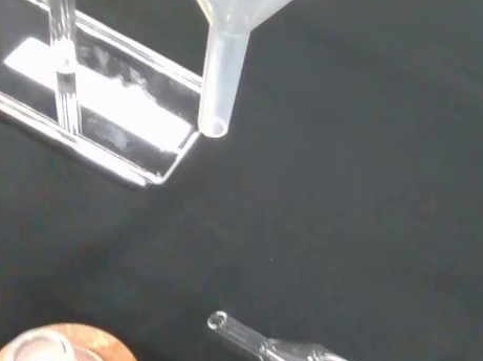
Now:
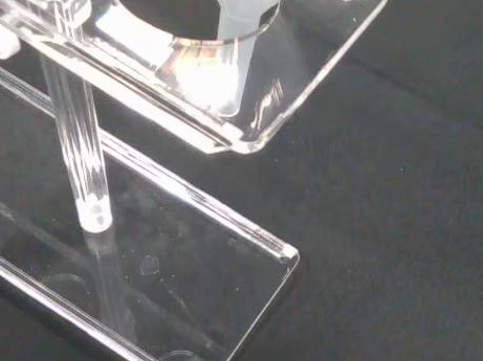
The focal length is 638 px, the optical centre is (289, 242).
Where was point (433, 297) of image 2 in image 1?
[327, 127]
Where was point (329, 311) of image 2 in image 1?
[251, 134]
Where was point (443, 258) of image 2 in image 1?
[333, 102]
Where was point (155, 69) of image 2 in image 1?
out of view
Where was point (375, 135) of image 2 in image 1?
[278, 17]
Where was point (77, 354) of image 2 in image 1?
[62, 158]
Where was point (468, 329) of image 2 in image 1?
[353, 147]
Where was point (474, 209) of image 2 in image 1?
[355, 70]
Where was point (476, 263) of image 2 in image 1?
[357, 105]
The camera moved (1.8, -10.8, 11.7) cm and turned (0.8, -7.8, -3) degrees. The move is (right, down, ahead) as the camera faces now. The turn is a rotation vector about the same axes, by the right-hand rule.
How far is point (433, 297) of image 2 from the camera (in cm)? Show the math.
Match in image 1: (327, 127)
Lens distortion: small
Corrected for the turn = (327, 127) rotated by (-0.8, 7.8, 3) degrees = (421, 139)
Parallax in y = 139 − 297 = -158 px
Pixels from centre = 139 − 242 = -103 px
Depth = (focal length × move down − pixels from centre × move ahead) / parallax = (638 × (-10.8) − (-103) × 11.7) / (-158) = (-6890.4 − (-1205.1)) / (-158) = -5685.3 / (-158) = 36.0 cm
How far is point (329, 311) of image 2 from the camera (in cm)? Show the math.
Match in image 1: (251, 134)
Lens distortion: small
Corrected for the turn = (251, 134) rotated by (-0.8, 7.8, 3) degrees = (343, 143)
Parallax in y = 143 − 311 = -168 px
Pixels from centre = 143 − 242 = -99 px
Depth = (focal length × move down − pixels from centre × move ahead) / parallax = (638 × (-10.8) − (-99) × 11.7) / (-168) = (-6890.4 − (-1158.3)) / (-168) = -5732.1 / (-168) = 34.1 cm
